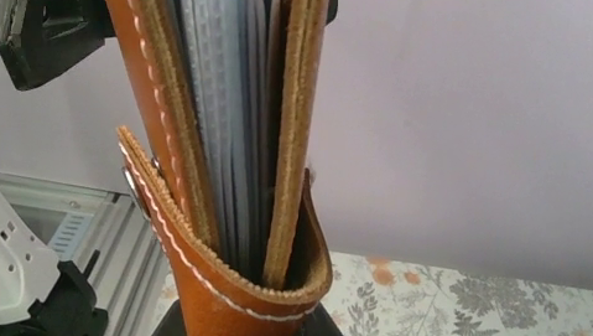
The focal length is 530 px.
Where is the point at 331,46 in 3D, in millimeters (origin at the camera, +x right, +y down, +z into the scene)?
(39, -143, 626)

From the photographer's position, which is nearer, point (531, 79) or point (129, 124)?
point (531, 79)

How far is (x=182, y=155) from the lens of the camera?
63 millimetres

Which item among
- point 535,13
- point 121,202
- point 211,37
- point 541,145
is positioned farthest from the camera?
point 121,202

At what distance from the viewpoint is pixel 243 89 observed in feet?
0.21

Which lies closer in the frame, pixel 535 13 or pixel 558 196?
pixel 535 13

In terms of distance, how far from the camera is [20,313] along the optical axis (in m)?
0.42

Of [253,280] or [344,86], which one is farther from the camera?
[344,86]

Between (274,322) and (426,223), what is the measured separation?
2.386ft

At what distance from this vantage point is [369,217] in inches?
30.32

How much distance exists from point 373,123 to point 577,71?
23.4 centimetres

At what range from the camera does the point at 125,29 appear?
61 millimetres

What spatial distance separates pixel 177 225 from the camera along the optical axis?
0.210 ft

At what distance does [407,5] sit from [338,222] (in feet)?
1.06

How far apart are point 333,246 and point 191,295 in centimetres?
74.7

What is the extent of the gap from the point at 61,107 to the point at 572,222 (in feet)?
2.33

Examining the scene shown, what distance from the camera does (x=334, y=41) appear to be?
2.040ft

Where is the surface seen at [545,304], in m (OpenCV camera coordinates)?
(0.319, 0.175, 0.733)

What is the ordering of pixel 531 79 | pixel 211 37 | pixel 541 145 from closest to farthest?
pixel 211 37 < pixel 531 79 < pixel 541 145

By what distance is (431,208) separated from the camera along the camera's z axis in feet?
2.47

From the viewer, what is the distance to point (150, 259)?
0.70 meters

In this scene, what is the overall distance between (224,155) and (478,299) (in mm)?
721

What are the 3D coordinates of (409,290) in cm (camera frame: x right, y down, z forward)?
(14.2, 15.7, 71.5)
